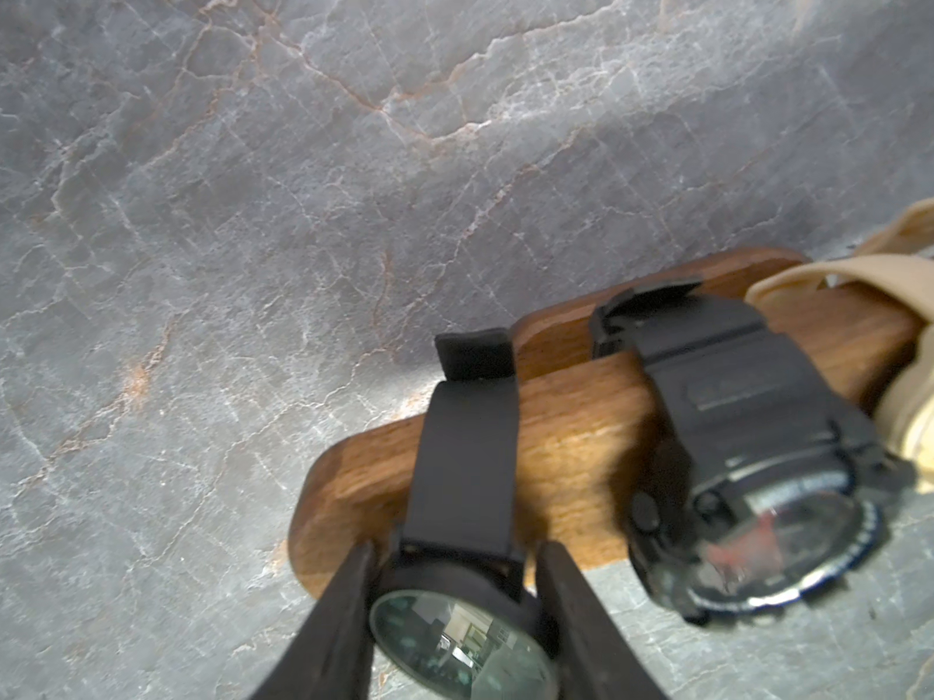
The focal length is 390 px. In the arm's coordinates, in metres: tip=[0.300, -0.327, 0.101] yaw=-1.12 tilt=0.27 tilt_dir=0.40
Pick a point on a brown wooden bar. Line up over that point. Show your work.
Brown wooden bar: at (568, 442)
Going straight down, the gripper lands at: (448, 567)
Error right in the image ≈ 0.026 m
Error up in the image ≈ 0.032 m
Image right, in the arm's axes = (cos(yaw), sin(yaw)) = (cos(-1.12), sin(-1.12)) = (0.436, -0.900)
Image up, in the arm's axes = (-sin(yaw), cos(yaw)) = (0.900, 0.436)
Move = error right × image right + error up × image up = 0.026 × (0.436, -0.900) + 0.032 × (0.900, 0.436) = (0.040, -0.009) m
Goal = tip + move = (0.300, -0.327) + (0.040, -0.009) = (0.340, -0.336) m
Distance to move = √(0.040² + (-0.009)²) = 0.041 m
Lined up already (within 0.02 m)? 0.041 ≥ 0.02, so no
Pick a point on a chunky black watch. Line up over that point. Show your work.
Chunky black watch: at (749, 484)
Going straight down, the gripper lands at: (448, 567)
Error right in the image ≈ 0.052 m
Error up in the image ≈ 0.032 m
Image right, in the arm's axes = (cos(yaw), sin(yaw)) = (cos(-1.12), sin(-1.12)) = (0.436, -0.900)
Image up, in the arm's axes = (-sin(yaw), cos(yaw)) = (0.900, 0.436)
Move = error right × image right + error up × image up = 0.052 × (0.436, -0.900) + 0.032 × (0.900, 0.436) = (0.051, -0.033) m
Goal = tip + move = (0.300, -0.327) + (0.051, -0.033) = (0.351, -0.360) m
Distance to move = √(0.051² + (-0.033)²) = 0.061 m
Lined up already (within 0.02 m)? 0.061 ≥ 0.02, so no
